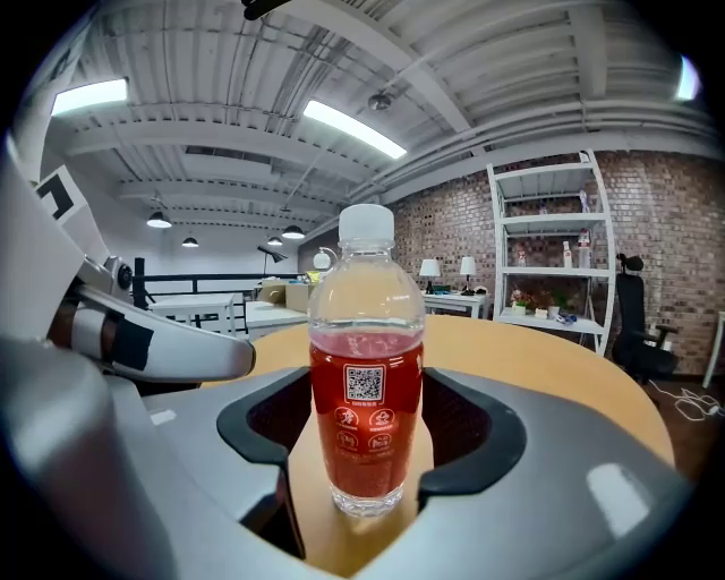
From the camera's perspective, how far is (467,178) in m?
1.93

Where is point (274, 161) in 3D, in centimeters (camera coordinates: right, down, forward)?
(-159.9, -214.6, 237.0)

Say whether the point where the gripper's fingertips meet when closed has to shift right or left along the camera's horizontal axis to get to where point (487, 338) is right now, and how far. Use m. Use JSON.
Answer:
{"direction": "right", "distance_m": 0.431}

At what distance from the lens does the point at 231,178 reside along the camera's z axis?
221.6 centimetres

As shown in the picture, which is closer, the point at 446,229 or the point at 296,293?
the point at 296,293

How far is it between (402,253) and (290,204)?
117.36 inches

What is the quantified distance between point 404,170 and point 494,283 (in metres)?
2.06

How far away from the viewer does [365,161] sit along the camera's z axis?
266.8cm

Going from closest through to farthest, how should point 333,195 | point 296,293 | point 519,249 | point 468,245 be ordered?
1. point 296,293
2. point 519,249
3. point 468,245
4. point 333,195

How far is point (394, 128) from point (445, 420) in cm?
287.0

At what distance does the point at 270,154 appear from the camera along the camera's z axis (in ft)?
6.10

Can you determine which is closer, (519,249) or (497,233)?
(497,233)

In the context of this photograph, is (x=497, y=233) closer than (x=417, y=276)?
Yes

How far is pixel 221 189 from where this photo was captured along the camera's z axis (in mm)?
2669

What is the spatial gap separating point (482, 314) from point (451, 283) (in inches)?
24.54

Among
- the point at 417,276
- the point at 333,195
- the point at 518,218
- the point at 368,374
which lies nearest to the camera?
the point at 368,374

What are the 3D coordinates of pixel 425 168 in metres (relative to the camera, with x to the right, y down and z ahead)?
(0.944, -1.845, 2.313)

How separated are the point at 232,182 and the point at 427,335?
4.42 m

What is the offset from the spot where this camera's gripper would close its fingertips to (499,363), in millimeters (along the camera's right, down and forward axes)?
(332, 141, 223)

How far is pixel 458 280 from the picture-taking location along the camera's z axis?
2.14m

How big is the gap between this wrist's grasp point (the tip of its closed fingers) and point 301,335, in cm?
51.6

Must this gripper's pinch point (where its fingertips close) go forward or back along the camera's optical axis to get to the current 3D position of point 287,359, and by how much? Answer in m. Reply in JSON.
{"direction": "forward", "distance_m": 0.270}

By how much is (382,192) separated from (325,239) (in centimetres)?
218.9

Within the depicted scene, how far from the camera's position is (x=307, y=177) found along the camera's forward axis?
288.6cm

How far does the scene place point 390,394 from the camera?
0.08m

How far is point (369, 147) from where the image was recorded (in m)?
2.29

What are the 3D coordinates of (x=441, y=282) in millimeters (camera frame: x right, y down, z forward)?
(1090, -18, 2335)
